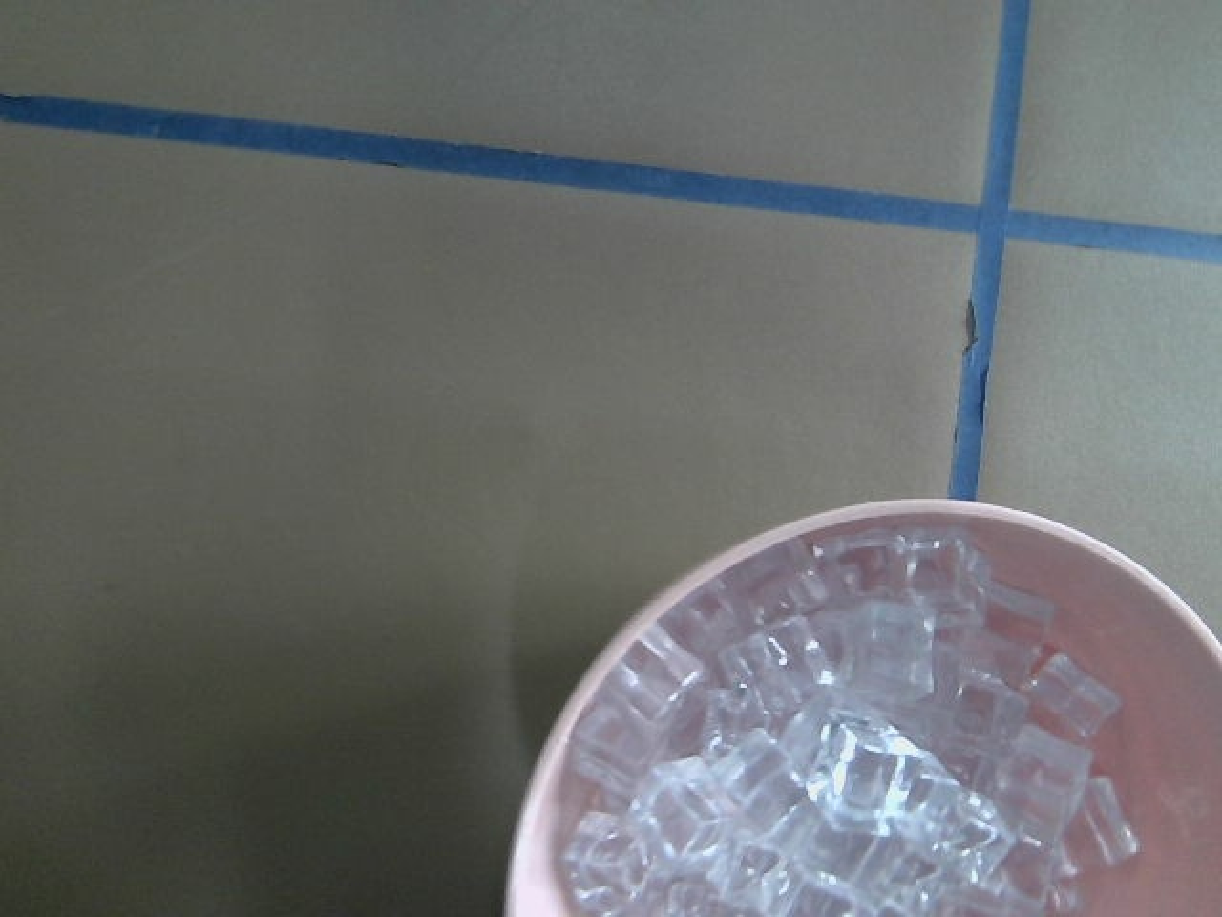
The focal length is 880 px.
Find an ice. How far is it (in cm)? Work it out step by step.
Position in the image: (1079, 702)
Edges: (1056, 718), (1089, 676)
Apparent size = √((1089 − 1056)² + (718 − 676)²) = 53 px
Real size ≈ 1.7 cm
Depth = focal length × real size / apparent size = 880 × 1.7 / 53 = 28.2 cm
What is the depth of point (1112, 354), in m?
0.323
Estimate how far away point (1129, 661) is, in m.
0.259
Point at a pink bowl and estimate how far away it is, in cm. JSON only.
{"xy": [1131, 631], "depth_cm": 24.7}
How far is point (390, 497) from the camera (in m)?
0.305
